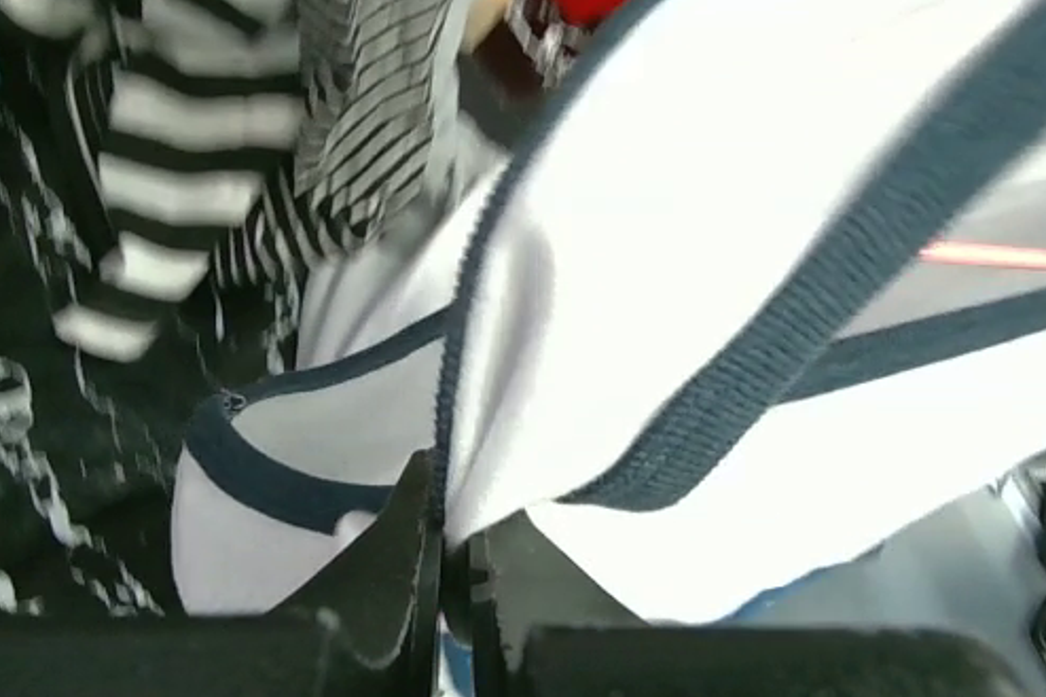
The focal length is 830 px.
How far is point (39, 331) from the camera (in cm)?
36.6
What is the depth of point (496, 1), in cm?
53.9
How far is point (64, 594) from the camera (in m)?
0.339
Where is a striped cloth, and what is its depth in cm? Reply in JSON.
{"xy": [246, 11], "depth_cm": 35.0}
